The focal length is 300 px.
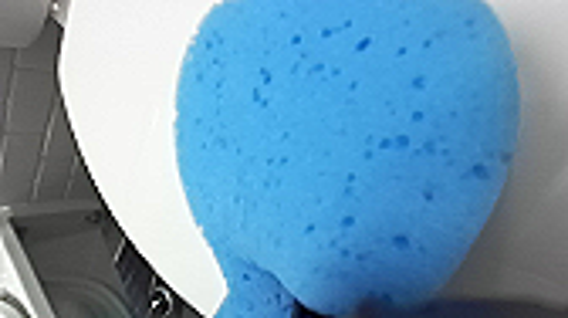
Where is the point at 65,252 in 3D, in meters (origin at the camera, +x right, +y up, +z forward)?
(-0.634, -0.273, 0.888)

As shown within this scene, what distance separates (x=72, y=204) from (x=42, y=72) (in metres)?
0.437

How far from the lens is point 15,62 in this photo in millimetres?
565

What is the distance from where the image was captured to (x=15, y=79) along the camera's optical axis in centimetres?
58.4

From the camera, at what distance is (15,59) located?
56.2 centimetres

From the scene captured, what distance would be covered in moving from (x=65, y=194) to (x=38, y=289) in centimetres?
29.7

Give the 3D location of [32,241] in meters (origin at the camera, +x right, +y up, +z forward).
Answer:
(-0.698, -0.229, 0.840)

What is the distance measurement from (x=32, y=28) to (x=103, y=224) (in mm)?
798

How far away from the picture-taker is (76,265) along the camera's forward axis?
2.868 ft

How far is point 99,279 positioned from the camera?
882 millimetres

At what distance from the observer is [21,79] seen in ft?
1.939

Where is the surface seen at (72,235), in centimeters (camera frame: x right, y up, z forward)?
(-64.9, -23.4, 93.9)

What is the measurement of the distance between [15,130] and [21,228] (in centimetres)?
30.1

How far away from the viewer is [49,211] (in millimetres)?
822

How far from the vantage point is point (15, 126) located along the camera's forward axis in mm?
645

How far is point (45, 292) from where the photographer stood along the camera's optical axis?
72.8 cm
